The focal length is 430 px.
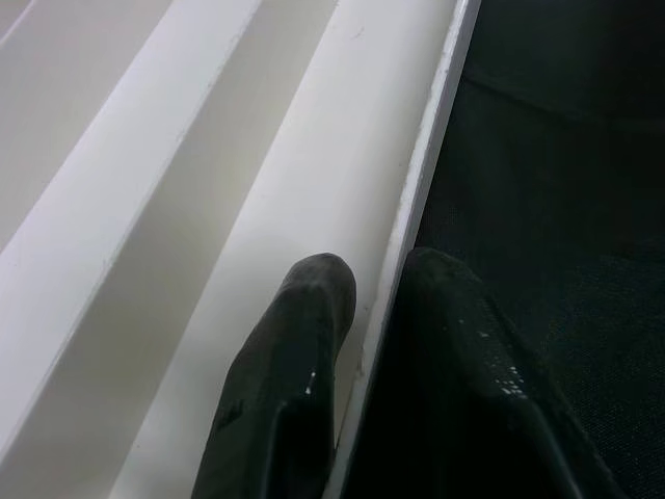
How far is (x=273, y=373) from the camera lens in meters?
0.060

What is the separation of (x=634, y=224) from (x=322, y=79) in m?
0.125

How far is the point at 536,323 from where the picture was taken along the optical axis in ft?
0.356

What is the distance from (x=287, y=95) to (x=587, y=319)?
0.439 feet

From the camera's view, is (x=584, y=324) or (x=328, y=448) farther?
(x=584, y=324)

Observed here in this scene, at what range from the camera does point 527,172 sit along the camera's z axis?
0.425 feet

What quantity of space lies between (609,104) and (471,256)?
0.072 metres

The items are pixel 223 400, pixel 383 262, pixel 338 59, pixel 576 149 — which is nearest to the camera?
pixel 223 400

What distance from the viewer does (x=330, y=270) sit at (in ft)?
0.260

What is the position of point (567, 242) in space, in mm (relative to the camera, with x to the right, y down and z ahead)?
(64, -1, 117)

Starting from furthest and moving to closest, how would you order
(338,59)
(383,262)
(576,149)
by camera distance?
(338,59), (576,149), (383,262)

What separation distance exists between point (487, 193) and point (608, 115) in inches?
1.91

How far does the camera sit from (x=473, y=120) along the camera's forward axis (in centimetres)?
14.4

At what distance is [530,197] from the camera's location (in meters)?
0.126

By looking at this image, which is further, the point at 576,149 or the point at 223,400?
the point at 576,149

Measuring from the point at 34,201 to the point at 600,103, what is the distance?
0.741ft

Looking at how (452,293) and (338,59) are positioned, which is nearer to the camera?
(452,293)

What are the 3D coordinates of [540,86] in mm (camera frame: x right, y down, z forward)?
(70, -55, 145)

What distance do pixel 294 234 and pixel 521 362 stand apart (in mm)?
105

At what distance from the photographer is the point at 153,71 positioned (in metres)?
0.200

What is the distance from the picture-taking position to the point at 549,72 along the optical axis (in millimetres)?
148

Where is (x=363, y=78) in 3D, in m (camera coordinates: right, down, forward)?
(0.010, -0.069, 0.174)

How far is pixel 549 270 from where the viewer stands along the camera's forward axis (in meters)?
0.114
